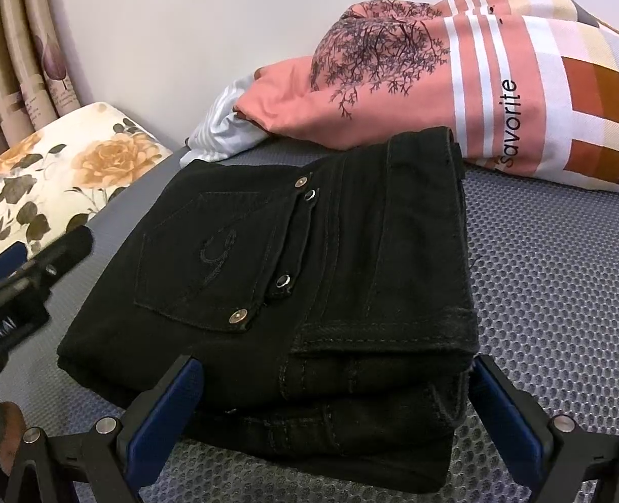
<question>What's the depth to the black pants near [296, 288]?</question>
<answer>135 mm</answer>
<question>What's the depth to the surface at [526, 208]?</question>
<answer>187 mm</answer>
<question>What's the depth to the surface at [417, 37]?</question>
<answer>219 mm</answer>
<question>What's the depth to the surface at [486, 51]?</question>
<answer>179 mm</answer>
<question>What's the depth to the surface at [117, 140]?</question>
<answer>504 mm</answer>
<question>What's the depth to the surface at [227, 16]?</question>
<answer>385 mm</answer>
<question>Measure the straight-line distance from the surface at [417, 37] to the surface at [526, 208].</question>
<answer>176 mm</answer>
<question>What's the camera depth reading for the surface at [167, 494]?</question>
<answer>103 mm</answer>
